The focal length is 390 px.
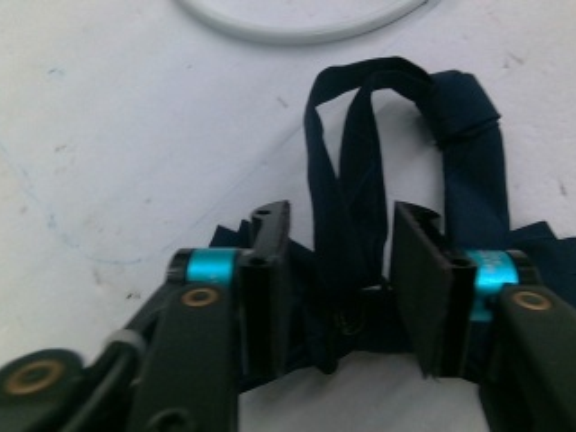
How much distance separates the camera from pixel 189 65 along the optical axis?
0.152m

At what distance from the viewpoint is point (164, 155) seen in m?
0.144

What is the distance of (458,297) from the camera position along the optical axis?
0.067 metres

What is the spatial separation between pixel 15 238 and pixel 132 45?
8.6 centimetres

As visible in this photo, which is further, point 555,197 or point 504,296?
point 555,197

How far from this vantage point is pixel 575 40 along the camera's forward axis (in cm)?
12.8

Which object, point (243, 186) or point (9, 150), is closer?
point (243, 186)

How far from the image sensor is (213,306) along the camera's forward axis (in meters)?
0.064

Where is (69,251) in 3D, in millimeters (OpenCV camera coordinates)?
(-78, 12, 142)

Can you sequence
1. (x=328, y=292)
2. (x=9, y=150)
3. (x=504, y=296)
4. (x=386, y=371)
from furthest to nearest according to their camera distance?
(x=9, y=150) > (x=386, y=371) > (x=328, y=292) > (x=504, y=296)

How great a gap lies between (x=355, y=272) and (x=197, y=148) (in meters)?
0.081

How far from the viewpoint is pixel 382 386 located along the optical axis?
0.373ft

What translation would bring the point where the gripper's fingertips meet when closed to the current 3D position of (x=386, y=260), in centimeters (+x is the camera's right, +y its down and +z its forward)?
(1.1, 0.4, -1.1)

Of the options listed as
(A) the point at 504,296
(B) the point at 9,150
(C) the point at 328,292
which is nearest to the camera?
(A) the point at 504,296

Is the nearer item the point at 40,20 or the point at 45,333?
the point at 45,333

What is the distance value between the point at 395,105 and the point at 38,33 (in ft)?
0.498

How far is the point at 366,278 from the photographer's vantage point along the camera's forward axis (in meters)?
0.090

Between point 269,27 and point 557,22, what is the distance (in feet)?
0.336

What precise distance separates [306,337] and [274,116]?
0.082 m

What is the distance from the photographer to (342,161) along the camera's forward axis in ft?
0.353

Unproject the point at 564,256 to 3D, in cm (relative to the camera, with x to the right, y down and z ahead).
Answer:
(7.5, 1.1, 10.2)

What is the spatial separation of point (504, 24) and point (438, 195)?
68mm

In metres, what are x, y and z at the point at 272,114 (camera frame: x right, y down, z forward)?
(-0.005, -0.037, 0.141)

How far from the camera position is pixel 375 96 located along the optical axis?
0.136m

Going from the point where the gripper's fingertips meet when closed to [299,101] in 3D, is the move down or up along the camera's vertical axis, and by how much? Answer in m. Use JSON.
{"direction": "up", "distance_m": 0.049}

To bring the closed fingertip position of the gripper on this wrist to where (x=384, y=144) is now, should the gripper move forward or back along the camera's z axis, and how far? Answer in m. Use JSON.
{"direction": "forward", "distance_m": 0.018}

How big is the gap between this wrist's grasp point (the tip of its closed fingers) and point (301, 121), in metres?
0.049
